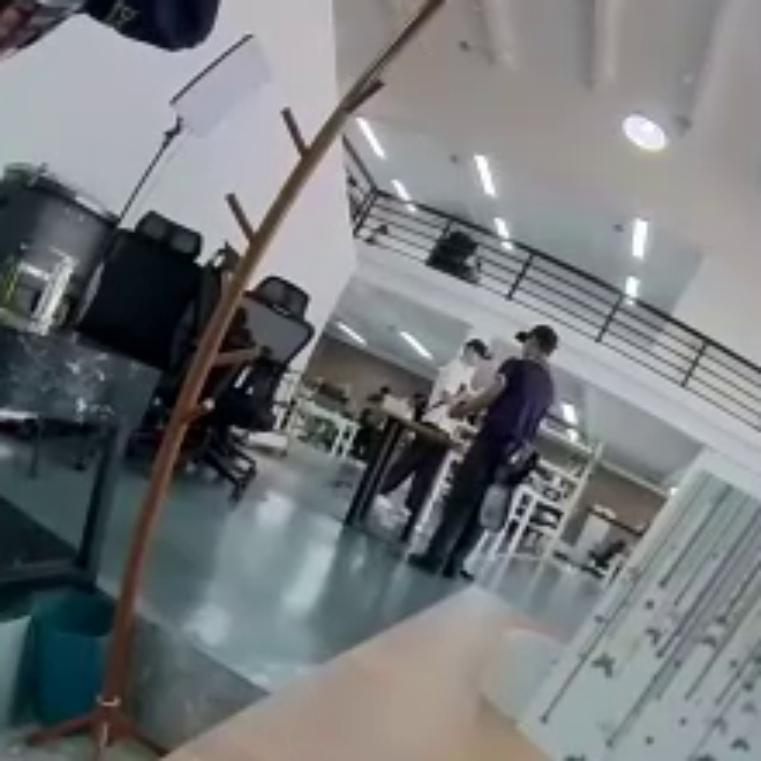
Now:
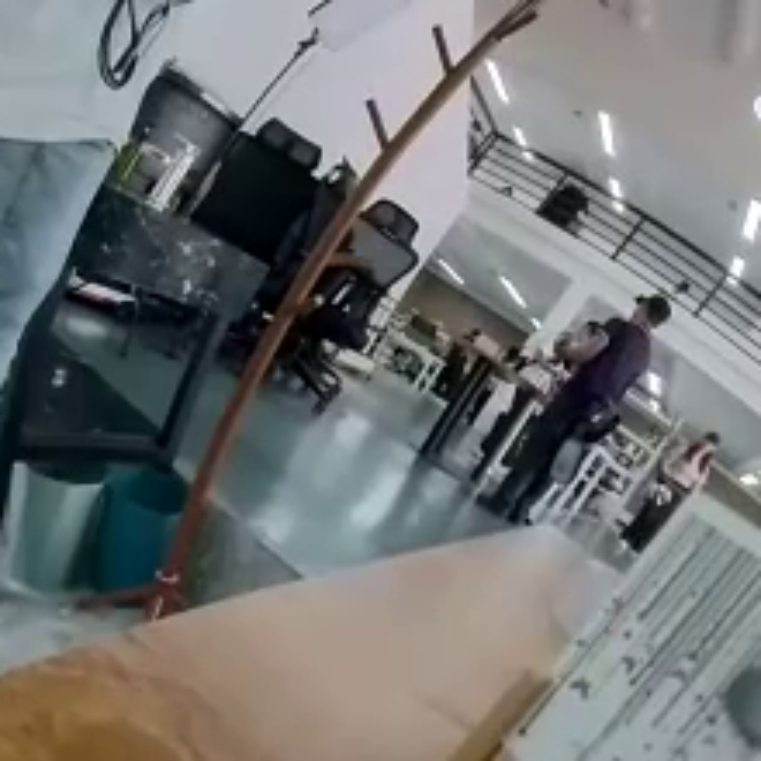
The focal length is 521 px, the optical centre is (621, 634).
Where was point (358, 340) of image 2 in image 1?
[265, 420]
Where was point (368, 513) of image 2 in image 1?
[302, 595]
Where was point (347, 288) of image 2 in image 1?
[247, 371]
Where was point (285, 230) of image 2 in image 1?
[176, 321]
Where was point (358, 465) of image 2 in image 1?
[285, 546]
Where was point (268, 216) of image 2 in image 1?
[156, 311]
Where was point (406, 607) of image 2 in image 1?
[325, 726]
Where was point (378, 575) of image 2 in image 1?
[294, 698]
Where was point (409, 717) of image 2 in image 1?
out of view
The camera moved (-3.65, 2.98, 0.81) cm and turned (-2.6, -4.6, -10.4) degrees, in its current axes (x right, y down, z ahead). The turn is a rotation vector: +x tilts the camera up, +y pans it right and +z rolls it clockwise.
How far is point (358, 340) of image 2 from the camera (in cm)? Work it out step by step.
In image 1: (265, 420)
Lens distortion: too large to triangulate
Depth ≈ 246.5 cm
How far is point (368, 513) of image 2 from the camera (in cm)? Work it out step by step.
In image 1: (302, 595)
Lens distortion: too large to triangulate
Depth ≈ 169.4 cm
